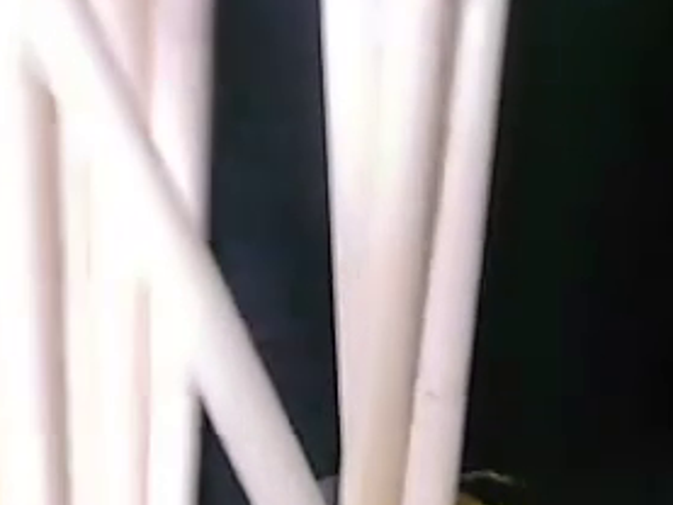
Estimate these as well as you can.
From this vantage point, how far off is the surface at (18,292) in cm? Leave out the unit.
Answer: 11
the depth at the surface at (523,452) in cm? Leave out the unit.
Answer: 12
Tell me the distance from the viewpoint to the surface at (630,389). I need it in cm. Leave out the unit.
Answer: 11
Compute the norm of the vector from the surface at (18,292) to the surface at (630,389). I need it in cm. Leave out the unit.
Answer: 6
How far does the surface at (270,195) lie from the point of view of this shot in cm? Leave out the unit.
Answer: 11
How far is the surface at (161,37) located from the surface at (581,253) in cm? Leave out the unit.
Answer: 4
